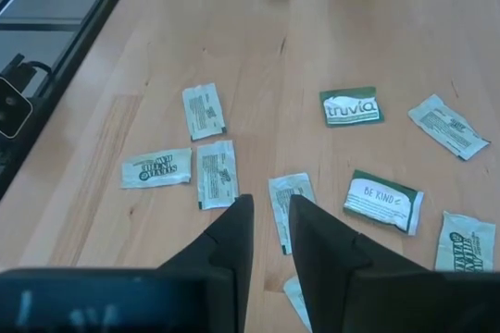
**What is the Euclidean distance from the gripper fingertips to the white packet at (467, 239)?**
18 cm.

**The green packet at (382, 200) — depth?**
23 cm.

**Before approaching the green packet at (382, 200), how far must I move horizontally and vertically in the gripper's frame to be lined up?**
Right 10 cm, down 5 cm.

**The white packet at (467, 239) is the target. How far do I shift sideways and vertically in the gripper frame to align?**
Right 15 cm, down 7 cm.

